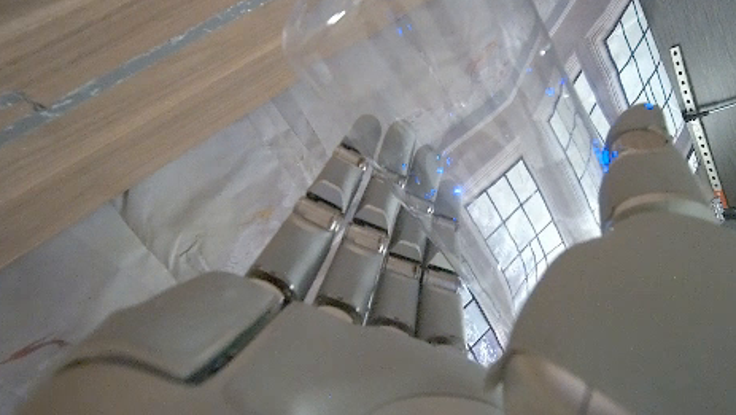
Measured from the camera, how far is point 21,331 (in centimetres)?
45.1

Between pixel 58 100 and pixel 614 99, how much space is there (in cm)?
90.5

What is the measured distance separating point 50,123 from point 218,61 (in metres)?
0.13

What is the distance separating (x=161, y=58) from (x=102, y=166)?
15.6 cm

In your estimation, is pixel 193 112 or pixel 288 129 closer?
pixel 193 112

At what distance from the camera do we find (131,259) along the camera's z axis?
49.0cm

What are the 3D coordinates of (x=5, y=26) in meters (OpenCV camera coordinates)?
(-0.153, -0.070, 0.182)

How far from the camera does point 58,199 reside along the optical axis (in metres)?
0.38

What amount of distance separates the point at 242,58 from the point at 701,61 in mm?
2031

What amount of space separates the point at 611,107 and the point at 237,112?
755 millimetres

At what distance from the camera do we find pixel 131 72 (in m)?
0.27

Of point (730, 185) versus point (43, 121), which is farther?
point (730, 185)

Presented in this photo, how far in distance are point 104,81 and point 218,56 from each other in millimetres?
93

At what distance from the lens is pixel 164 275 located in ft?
1.63

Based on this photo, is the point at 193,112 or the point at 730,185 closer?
the point at 193,112

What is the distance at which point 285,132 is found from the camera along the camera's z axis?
0.55m

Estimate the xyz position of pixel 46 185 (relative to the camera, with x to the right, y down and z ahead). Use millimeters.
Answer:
(-265, -14, 338)

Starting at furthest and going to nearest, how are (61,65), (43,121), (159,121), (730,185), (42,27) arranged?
1. (730,185)
2. (159,121)
3. (43,121)
4. (61,65)
5. (42,27)

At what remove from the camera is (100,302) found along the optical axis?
47.4 cm

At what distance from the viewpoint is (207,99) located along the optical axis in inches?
15.59

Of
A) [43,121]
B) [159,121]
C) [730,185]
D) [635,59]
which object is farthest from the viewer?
[730,185]

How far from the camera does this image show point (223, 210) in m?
0.52

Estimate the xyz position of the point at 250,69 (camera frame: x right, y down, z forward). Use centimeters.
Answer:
(-11.8, -13.0, 40.1)
